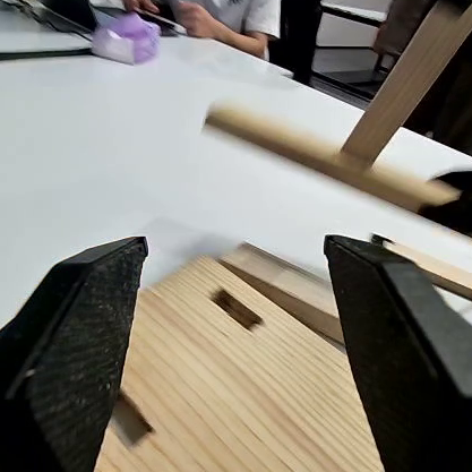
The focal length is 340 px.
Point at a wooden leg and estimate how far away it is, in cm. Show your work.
Position in the image: (445, 29)
Edge pixels: (405, 51), (438, 75)
Apparent size = sqrt((438 - 405)**2 + (75 - 51)**2) = 41 px
Physical size ~ 2.2 cm
Distance = focal length * physical size / apparent size = 340 * 2.2 / 41 = 18.2 cm
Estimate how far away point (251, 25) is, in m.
1.016
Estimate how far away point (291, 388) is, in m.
0.181
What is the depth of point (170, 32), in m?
0.952
